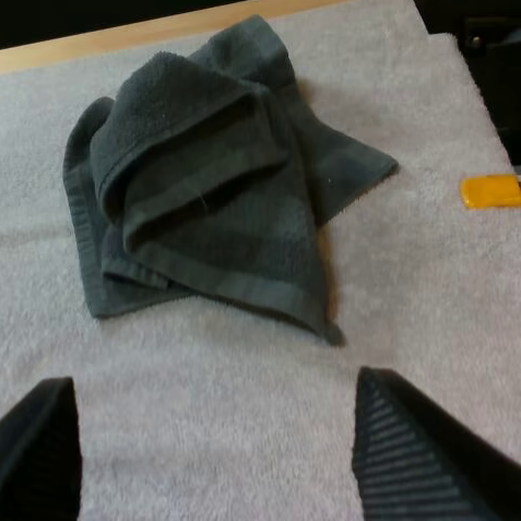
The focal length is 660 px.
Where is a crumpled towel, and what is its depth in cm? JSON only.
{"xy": [204, 177], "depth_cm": 43.4}
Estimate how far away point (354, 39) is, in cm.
58.0
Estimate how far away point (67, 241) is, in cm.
49.9
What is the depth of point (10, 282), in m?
0.483
